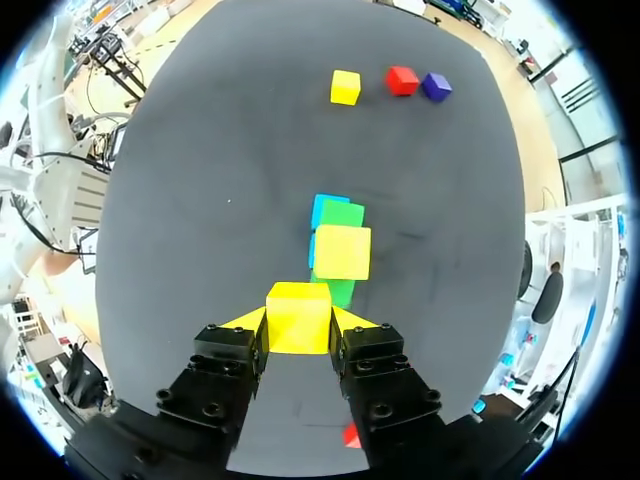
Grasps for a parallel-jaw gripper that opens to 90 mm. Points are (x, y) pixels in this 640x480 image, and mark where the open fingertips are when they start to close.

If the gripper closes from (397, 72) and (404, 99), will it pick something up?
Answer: Yes

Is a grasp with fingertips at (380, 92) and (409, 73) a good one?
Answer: Yes

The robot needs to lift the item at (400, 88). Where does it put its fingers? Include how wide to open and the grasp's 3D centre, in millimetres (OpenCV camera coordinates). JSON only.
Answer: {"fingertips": [[387, 71], [415, 99]], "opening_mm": 57, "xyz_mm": [129, -200, 213]}

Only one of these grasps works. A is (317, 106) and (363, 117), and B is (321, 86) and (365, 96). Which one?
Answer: B

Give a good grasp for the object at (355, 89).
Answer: [[322, 88], [364, 96]]

